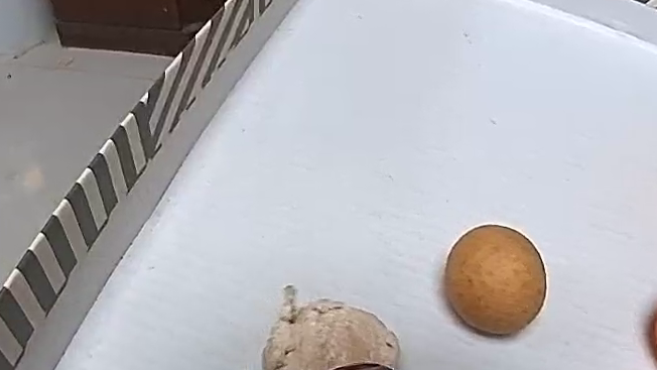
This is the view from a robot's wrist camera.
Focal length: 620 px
Q: Suppose the picture is shown in a mirror. Does the tan round fruit at x=494, y=279 then appear on the left?
A: yes
Q: If the picture stays fixed, which way must the frame move to put the tan round fruit at x=494, y=279 in the centre, left or right?
A: right
